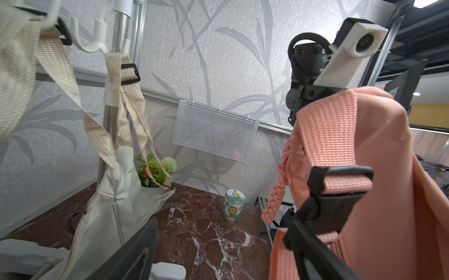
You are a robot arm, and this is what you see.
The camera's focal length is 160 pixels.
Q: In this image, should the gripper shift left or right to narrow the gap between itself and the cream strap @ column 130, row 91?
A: left
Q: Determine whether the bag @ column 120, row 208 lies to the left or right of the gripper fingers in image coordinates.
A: left
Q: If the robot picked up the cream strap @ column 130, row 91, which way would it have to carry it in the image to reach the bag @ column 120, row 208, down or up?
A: down
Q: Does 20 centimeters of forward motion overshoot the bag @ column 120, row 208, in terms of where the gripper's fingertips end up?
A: yes
